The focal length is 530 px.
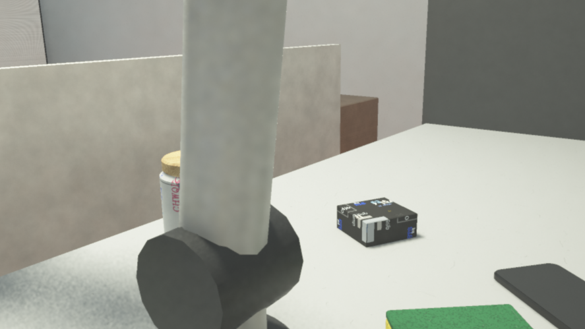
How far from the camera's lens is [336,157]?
1.045m

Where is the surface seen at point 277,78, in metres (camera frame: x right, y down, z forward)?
(-0.009, -0.051, 0.315)

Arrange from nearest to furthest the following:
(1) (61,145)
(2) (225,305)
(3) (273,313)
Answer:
(2) (225,305) < (3) (273,313) < (1) (61,145)

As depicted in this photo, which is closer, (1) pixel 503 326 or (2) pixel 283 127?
(1) pixel 503 326

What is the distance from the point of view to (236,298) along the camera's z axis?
324 mm

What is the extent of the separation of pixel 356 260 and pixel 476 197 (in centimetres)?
29.7

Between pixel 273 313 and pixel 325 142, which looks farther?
pixel 325 142

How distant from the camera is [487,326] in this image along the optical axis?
1.348 feet

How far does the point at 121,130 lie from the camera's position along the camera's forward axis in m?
0.983

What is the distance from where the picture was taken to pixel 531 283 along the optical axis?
0.520 m

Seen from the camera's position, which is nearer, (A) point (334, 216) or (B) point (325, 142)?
(A) point (334, 216)

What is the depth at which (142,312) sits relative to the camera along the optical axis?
49.4cm

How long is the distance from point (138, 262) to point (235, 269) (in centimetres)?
7.2

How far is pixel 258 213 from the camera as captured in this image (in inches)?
13.14

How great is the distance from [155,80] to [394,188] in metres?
0.507

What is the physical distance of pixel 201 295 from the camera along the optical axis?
1.055 ft

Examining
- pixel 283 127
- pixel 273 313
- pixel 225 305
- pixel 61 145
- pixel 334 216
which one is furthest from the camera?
pixel 283 127

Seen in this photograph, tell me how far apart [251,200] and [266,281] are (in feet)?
0.192

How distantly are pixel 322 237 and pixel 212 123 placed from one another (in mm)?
381

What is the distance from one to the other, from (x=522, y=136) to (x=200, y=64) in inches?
42.83

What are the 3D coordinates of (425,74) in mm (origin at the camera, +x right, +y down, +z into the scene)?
(341, -231, 1356)

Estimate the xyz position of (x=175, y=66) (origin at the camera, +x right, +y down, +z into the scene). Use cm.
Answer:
(-23.4, -19.7, 106.1)

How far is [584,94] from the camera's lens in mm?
1144
